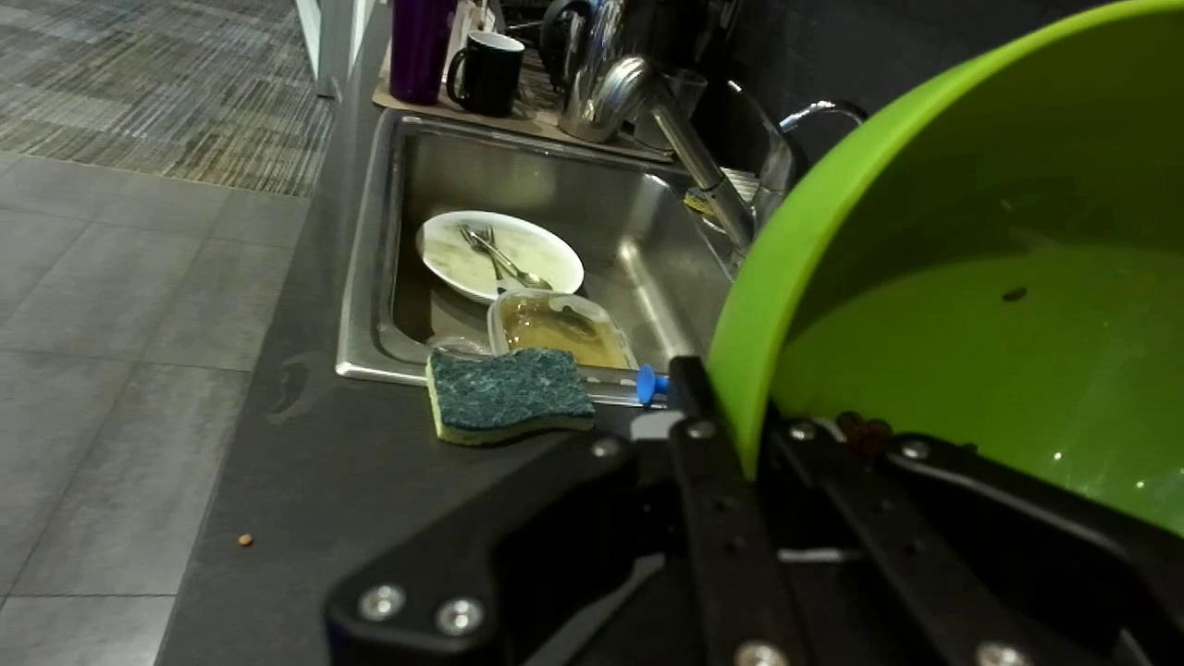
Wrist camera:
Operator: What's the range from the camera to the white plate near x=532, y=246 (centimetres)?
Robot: Somewhere near 92.3 centimetres.
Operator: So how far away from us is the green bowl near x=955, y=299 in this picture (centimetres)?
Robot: It's about 21.0 centimetres away.
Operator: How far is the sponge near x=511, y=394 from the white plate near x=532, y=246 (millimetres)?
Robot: That's roughly 488 millimetres.
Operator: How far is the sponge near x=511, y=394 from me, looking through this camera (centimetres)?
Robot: 46.2 centimetres from the camera.
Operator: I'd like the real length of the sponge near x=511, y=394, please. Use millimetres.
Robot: About 108 millimetres.
